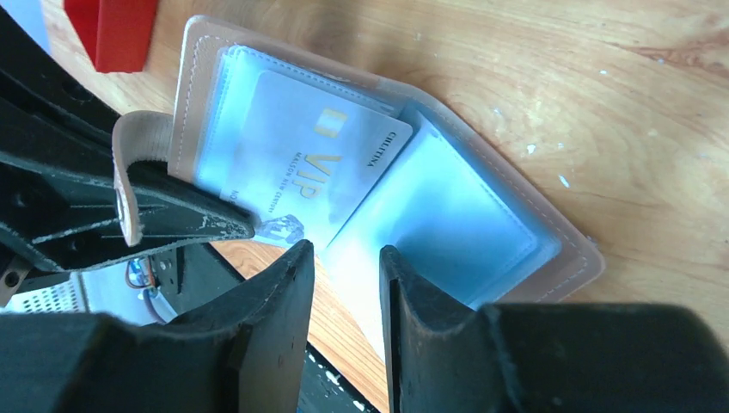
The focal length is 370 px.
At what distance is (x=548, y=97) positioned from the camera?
0.111m

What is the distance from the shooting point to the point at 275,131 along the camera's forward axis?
0.404 feet

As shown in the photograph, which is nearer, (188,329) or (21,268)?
(188,329)

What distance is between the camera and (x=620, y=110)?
10.0 centimetres

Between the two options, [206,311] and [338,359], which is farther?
[338,359]

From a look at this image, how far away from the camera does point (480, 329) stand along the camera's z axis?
34 mm

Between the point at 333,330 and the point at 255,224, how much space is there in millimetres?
87

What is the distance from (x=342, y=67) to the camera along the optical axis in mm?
114

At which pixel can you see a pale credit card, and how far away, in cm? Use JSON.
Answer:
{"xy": [319, 173], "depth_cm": 13.9}

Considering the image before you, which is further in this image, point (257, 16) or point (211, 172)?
point (257, 16)

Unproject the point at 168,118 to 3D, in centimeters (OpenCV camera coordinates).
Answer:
(-6.5, -2.9, 12.4)

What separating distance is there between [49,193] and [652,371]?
0.575ft

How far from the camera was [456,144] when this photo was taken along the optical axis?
0.405 ft

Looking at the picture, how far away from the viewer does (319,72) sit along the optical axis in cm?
11.0

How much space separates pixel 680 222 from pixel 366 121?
3.66 inches

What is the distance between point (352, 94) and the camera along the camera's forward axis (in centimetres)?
11.4

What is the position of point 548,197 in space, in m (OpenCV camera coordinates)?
(0.061, -0.002, 0.118)

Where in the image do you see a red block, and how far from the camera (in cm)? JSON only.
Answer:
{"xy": [119, 29], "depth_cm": 24.7}
